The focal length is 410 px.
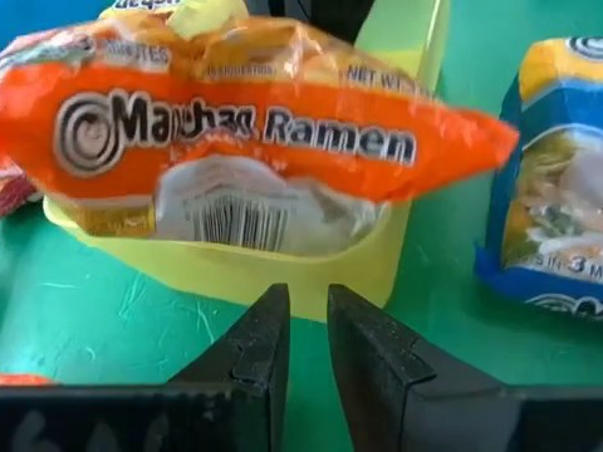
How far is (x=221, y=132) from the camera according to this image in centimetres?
10.1

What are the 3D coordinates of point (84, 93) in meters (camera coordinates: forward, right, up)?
(0.089, -0.049, 0.030)

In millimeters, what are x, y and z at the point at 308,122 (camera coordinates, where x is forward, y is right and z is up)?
(99, 1, 25)

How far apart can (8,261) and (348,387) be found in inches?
9.23

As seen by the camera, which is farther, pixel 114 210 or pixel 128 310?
pixel 128 310

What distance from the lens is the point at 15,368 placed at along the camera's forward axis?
0.185m

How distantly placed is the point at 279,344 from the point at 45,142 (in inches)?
2.72

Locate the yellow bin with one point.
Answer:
[393,239]

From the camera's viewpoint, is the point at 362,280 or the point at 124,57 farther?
the point at 362,280

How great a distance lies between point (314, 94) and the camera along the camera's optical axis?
98mm

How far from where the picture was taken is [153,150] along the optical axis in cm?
9.9

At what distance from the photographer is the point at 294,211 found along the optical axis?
0.106 meters

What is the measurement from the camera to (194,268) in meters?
0.154

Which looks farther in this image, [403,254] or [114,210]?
[403,254]

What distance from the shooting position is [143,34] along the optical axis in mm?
97

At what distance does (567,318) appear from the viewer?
14.1 centimetres

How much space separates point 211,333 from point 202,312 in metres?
0.011
